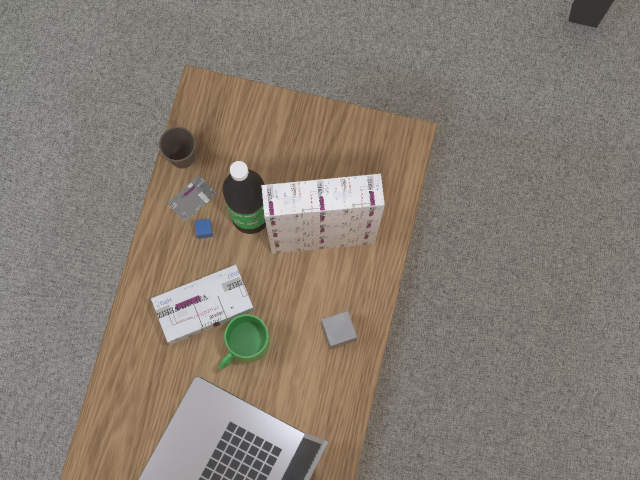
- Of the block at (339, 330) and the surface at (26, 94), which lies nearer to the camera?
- the block at (339, 330)
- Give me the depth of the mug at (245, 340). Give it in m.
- around 1.84 meters
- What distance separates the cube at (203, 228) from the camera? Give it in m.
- around 1.86 meters
